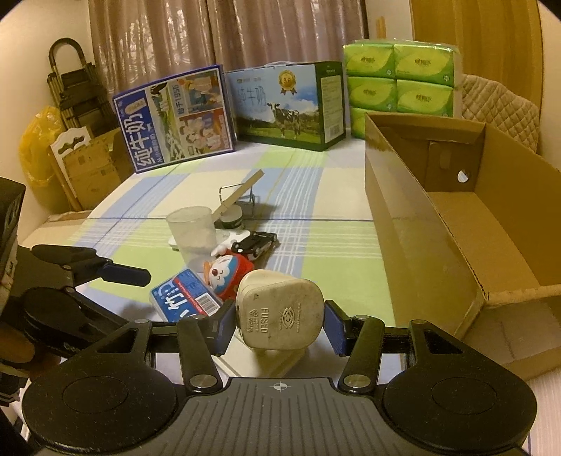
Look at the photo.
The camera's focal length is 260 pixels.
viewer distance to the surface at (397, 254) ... 20.3 cm
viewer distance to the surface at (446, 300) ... 10.5 cm
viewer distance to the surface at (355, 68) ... 48.3 cm
